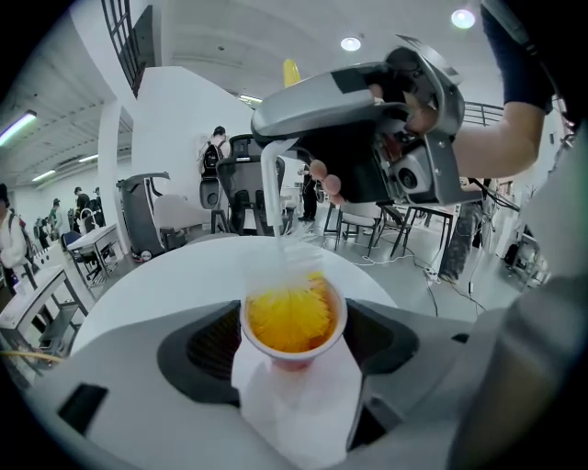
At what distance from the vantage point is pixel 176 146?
1.942 m

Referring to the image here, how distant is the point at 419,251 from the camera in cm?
178.8

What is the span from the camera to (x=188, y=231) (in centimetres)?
213.3

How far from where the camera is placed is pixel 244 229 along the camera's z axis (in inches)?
41.58

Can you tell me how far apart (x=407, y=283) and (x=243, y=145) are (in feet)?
6.222

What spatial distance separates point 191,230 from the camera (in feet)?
7.327

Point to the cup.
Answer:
[292,318]

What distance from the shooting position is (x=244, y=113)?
2535 mm

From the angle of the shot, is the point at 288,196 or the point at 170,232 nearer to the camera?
the point at 170,232

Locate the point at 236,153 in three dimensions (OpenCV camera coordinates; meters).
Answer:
(-0.395, -0.561, 0.841)

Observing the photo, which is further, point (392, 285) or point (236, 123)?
point (236, 123)

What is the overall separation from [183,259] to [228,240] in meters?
0.129

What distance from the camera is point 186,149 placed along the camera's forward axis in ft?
6.797

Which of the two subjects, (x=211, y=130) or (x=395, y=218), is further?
(x=211, y=130)

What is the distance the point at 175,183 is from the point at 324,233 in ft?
10.030

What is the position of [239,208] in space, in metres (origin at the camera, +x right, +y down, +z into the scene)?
(-0.436, -0.206, 1.061)

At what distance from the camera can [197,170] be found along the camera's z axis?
231.1 centimetres

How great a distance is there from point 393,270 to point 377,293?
1.590 meters
